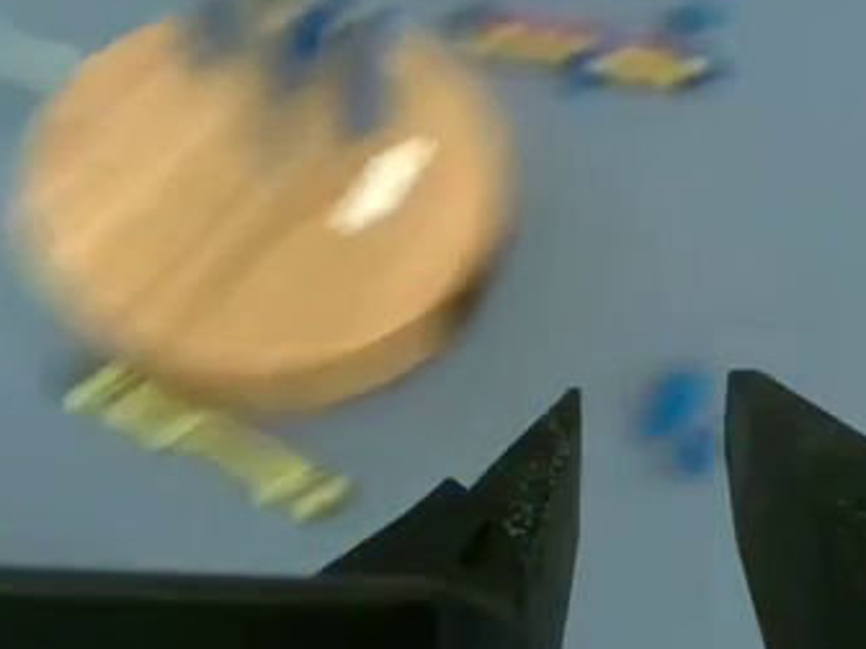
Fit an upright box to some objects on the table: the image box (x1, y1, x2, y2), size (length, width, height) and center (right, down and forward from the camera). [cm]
round wooden board: [13, 21, 513, 412]; [13.8, 12.2, 3.3]; [-4.7, -3.3, 26.9] cm

